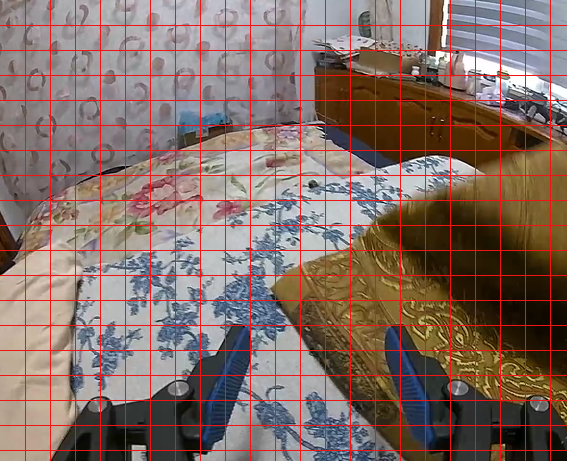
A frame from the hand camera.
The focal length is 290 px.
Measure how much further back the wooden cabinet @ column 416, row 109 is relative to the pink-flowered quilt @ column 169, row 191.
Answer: Approx. 38.0 centimeters
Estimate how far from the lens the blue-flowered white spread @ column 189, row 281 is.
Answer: Approx. 22.6 centimeters
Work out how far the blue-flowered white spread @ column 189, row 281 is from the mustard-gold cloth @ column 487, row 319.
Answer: Approx. 22.8 centimeters
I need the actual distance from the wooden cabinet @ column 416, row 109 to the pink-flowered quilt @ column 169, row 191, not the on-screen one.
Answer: Approx. 124.0 centimeters
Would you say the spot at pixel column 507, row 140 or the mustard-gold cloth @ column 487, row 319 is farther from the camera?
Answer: The spot at pixel column 507, row 140
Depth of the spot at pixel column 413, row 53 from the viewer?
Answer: Approx. 142.3 centimeters
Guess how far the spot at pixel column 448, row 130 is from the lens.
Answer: Approx. 118.0 centimeters
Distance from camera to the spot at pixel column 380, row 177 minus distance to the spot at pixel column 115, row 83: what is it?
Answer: Approx. -105.8 centimeters
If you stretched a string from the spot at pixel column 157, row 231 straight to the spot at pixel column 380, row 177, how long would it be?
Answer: Approx. 63.4 centimeters
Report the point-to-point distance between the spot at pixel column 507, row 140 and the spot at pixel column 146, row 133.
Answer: Approx. 198.3 centimeters
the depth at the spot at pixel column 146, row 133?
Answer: Approx. 167.6 centimeters
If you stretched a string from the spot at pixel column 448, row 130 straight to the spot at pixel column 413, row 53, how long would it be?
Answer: Approx. 65.4 centimeters
